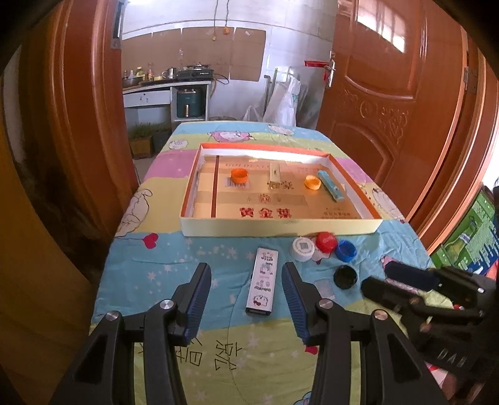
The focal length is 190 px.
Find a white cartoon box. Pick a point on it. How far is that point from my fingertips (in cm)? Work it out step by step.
Where the fingertips would meet: pixel (247, 267), depth ~ 13.1 cm
White cartoon box: pixel (262, 280), depth ~ 19.1 cm
Forward = object depth - fingertip depth = 19.1 - 13.1 = 6.0 cm
Right of the fingertips ~ 1.6 cm
Down from the fingertips ~ 3.0 cm
Straight-line distance = sqrt(forward**2 + right**2 + down**2) = sqrt(6.0**2 + 1.6**2 + 3.0**2) = 6.9 cm
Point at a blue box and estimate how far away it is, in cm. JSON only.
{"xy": [331, 185], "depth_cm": 33.2}
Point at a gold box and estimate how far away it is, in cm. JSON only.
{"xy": [274, 173], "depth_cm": 31.9}
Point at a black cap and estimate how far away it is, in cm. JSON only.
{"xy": [345, 276], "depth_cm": 20.0}
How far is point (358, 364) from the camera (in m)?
0.128
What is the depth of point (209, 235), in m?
0.233
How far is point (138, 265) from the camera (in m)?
0.190
